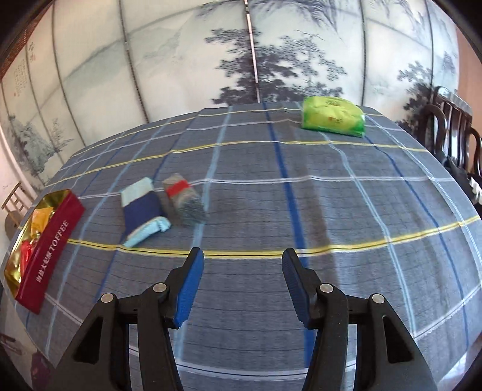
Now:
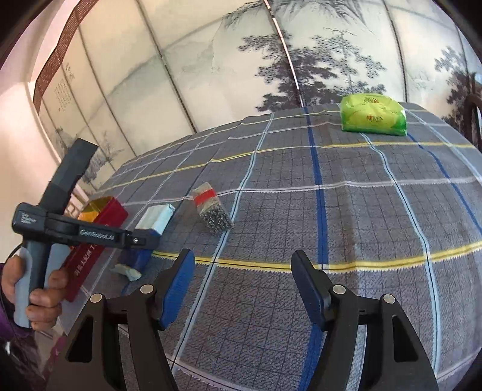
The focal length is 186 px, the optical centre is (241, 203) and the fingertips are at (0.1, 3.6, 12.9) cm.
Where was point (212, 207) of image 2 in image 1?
[187, 198]
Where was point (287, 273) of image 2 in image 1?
[269, 259]
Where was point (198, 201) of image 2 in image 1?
[172, 192]
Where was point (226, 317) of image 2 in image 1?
[220, 308]
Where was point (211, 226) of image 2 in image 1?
[186, 218]
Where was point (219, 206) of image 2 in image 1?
[195, 197]
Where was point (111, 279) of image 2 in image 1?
[78, 283]
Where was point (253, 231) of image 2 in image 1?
[229, 221]
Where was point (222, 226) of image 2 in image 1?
[197, 217]
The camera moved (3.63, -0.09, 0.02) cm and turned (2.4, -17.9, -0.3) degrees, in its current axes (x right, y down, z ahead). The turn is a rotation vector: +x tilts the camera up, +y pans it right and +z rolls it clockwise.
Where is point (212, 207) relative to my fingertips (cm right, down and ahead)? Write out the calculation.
In image 1: (187, 198)
Lens distortion: small
Corrected for the turn = (187, 198) rotated by (-2.4, 17.9, 0.3) degrees = (247, 206)
Parallax in x = 247 − 212 = 35 px
Pixels from centre = 247 − 241 = 6 px
Depth = (focal length × move right − pixels from centre × move ahead) / parallax = (186 × 3.63 − 6 × 0.02) / 35 = (675.18 − 0.12) / 35 = 675.06 / 35 = 19.3 cm
Right of the camera = (x − centre x) × depth / focal length = (212 − 241) × 19.3 / 186 = -3.0 cm
Down from the camera = (y − centre y) × depth / focal length = (207 − 203) × 19.3 / 186 = 0.4 cm
From the fingertips = (right, down, depth) − fingertips = (-3.0, 0.4, 19.3) − (0.1, 3.6, 12.9) = (-3.1, -3.2, 6.4) cm
Is that point where the fingertips would close? no
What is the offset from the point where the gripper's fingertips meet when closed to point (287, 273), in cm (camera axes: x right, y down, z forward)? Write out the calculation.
In image 1: (269, 259)
Lens distortion: small
Corrected for the turn = (269, 259) rotated by (-2.4, 17.9, 0.3) degrees = (334, 274)
Parallax in x = 334 − 287 = 47 px
Pixels from centre = 334 − 241 = 93 px
Depth = (focal length × move right − pixels from centre × move ahead) / parallax = (186 × 3.63 − 93 × 0.02) / 47 = (675.18 − 1.86) / 47 = 673.32 / 47 = 14.3 cm
Right of the camera ≈ 3.8 cm
Down from the camera ≈ 5.8 cm
From the fingertips = (right, down, depth) − fingertips = (3.8, 5.8, 14.3) − (0.1, 3.6, 12.9) = (3.7, 2.2, 1.4) cm
Is that point where the fingertips would close? no
